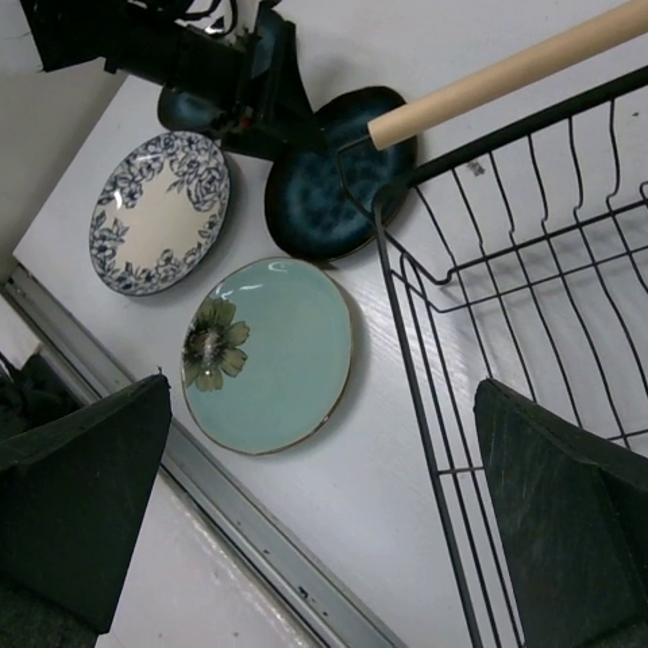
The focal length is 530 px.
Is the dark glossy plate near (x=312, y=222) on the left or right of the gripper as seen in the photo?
left

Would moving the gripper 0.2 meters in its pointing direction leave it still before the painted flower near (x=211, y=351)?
yes

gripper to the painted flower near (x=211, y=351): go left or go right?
left

